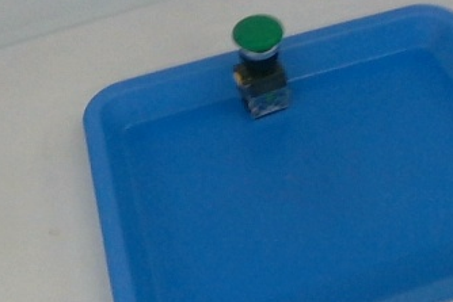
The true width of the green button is 36 millimetres.
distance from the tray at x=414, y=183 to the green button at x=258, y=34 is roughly 157 millimetres
